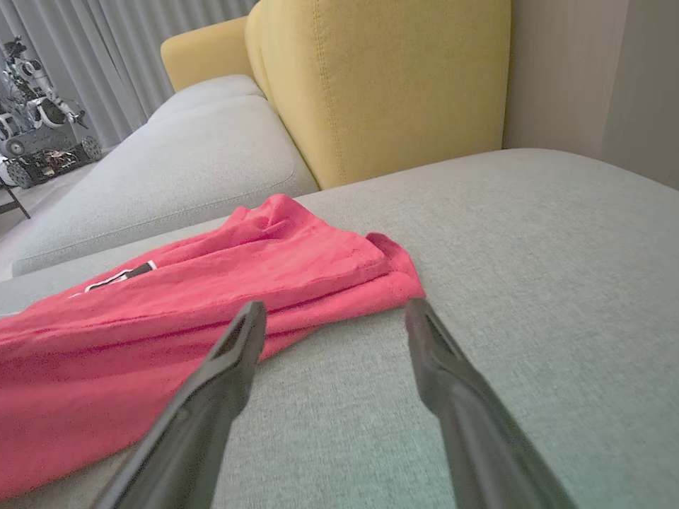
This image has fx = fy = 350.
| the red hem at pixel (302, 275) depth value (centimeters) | 22.5 |
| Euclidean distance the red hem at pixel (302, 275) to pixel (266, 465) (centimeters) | 11.1 |
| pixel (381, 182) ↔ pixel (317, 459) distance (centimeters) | 32.2 |
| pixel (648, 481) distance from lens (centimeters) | 12.6 |
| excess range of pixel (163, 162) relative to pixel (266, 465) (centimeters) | 55.5 |
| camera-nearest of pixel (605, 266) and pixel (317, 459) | pixel (317, 459) |
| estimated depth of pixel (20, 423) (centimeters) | 16.0 |
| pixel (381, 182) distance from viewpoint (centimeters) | 41.5 |
